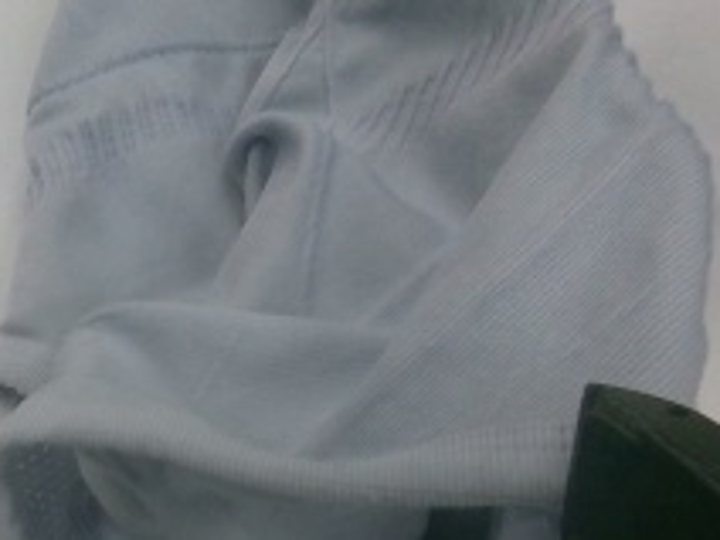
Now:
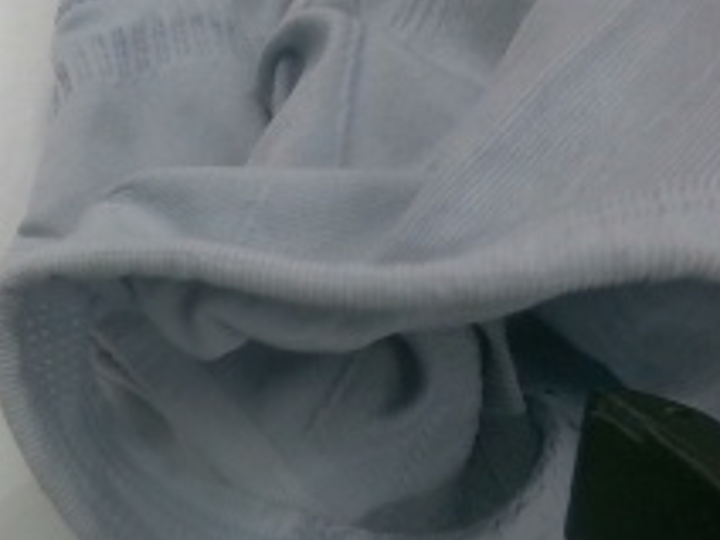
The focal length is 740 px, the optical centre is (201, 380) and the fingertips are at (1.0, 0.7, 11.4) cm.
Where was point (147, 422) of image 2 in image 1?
[129, 518]
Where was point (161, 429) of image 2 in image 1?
[143, 517]
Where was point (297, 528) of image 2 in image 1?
out of view
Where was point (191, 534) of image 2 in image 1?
out of view
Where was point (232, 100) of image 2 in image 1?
[202, 181]
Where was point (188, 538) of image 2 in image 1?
out of view
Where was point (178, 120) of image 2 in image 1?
[148, 207]
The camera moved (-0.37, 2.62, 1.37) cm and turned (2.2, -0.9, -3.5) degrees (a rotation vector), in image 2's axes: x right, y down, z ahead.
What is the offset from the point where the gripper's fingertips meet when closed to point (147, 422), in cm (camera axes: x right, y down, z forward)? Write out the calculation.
In image 1: (129, 518)
Lens distortion: small
With the camera's turn undone = (129, 518) rotated by (-2.2, 0.9, 3.5) degrees = (131, 543)
Shift in y = 543 - 422 = 121 px
Pixels from centre = 543 - 380 = 163 px
Depth = (focal length * move down - pixels from centre * move ahead) / shift = (740 * 2.62 - 163 * 1.37) / 121 = (1938.8 - 223.31) / 121 = 1715.49 / 121 = 14.2 cm
Right of the camera = (x - centre x) * depth / focal length = (147 - 201) * 14.2 / 740 = -1.0 cm
Down from the camera = (y - centre y) * depth / focal length = (422 - 380) * 14.2 / 740 = 0.8 cm
Offset = (right, down, depth) - fingertips = (-1.0, 0.8, 14.2) - (1.0, 0.7, 11.4) = (-2.0, 0.1, 2.8) cm
If I closed now, would that point be between the fingertips? no
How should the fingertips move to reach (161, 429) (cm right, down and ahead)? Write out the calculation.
In image 1: (143, 517)
Lens distortion: small
With the camera's turn undone = (143, 517) rotated by (-2.2, 0.9, 3.5) degrees = (145, 543)
Shift in y = 543 - 429 = 114 px
Pixels from centre = 543 - 380 = 163 px
Depth = (focal length * move down - pixels from centre * move ahead) / shift = (740 * 2.62 - 163 * 1.37) / 114 = (1938.8 - 223.31) / 114 = 1715.49 / 114 = 15.0 cm
Right of the camera = (x - centre x) * depth / focal length = (161 - 201) * 15.0 / 740 = -0.8 cm
Down from the camera = (y - centre y) * depth / focal length = (429 - 380) * 15.0 / 740 = 1.0 cm
Offset = (right, down, depth) - fingertips = (-0.8, 1.0, 15.0) - (1.0, 0.7, 11.4) = (-1.8, 0.3, 3.6) cm
If I closed now, would that point be between the fingertips? no
